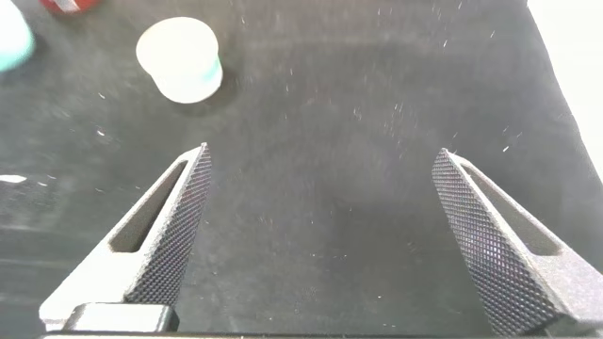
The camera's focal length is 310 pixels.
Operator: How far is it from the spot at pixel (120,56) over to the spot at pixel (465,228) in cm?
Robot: 33.3 cm
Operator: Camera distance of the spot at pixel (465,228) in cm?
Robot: 10.2 cm
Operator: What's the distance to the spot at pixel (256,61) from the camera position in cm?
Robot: 30.0 cm
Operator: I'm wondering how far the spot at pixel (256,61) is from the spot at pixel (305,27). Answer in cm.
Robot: 7.0 cm
